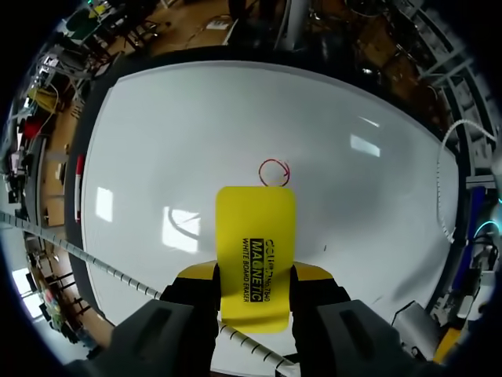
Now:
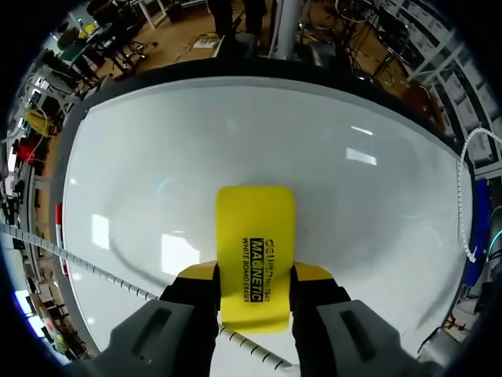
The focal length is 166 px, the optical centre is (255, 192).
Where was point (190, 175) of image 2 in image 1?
[203, 122]
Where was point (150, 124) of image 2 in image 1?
[175, 90]
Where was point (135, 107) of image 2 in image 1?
[163, 79]
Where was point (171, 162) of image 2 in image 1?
[190, 114]
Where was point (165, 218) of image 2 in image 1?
[182, 150]
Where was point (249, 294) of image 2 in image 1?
moved
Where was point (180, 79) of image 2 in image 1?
[199, 61]
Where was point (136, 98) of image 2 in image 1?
[163, 72]
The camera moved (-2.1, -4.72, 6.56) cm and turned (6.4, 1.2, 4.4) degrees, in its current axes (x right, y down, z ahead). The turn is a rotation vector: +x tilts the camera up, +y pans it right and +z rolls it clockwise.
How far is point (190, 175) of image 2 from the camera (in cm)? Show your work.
In image 1: (203, 122)
Lens distortion: too large to triangulate
Depth by eye ≈ 13.3 cm
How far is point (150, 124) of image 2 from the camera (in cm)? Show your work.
In image 1: (175, 90)
Lens distortion: too large to triangulate
Depth by eye ≈ 14.0 cm
